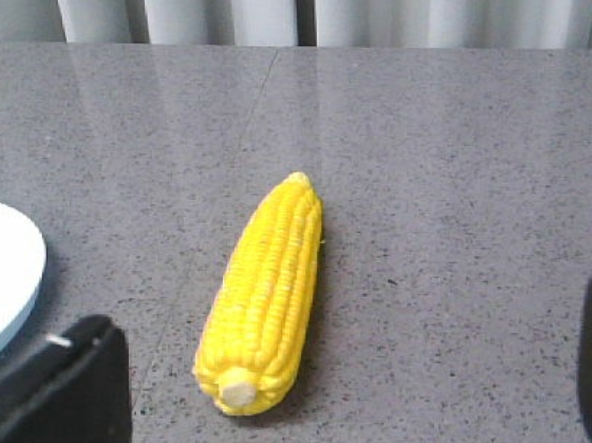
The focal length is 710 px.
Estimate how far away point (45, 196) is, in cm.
50.5
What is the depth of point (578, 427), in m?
0.331
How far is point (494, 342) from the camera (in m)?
0.378
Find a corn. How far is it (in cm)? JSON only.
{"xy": [248, 359], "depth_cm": 31.5}
